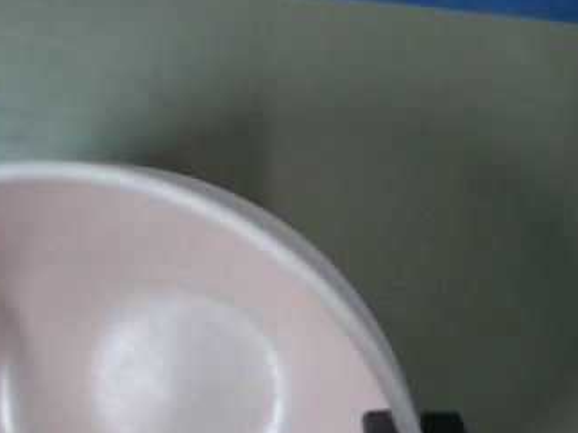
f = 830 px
> How far off is the point at (306, 156) from the point at (559, 129) in millimeters? A rough figure will do. Number only.
54
> Give the depth of the point at (93, 324) relative to the camera. I need it in millimeters. A rough figure will do. Number only.
186
> How far away from the viewer does the point at (355, 365) sit in millimeters? A rough figure will do. Number only.
166
> Straight-line distance, the point at (93, 324) to the point at (158, 253) in millimeters? A rough figure will do. Number only.
25
> Taking depth into account, what's the distance between the point at (124, 235) and the point at (178, 61) in millimeters? A rough figure will do. Number only.
38
> the camera and the point at (178, 61) less than 400 mm apart? True or false?
true
> So how far away from us is the point at (158, 253) in this picture in millimeters? A rough figure will do. Number only.
174
> From where this photo was taken, how far away is the point at (306, 156) in millimeters? A rough figure will do. Number only.
178
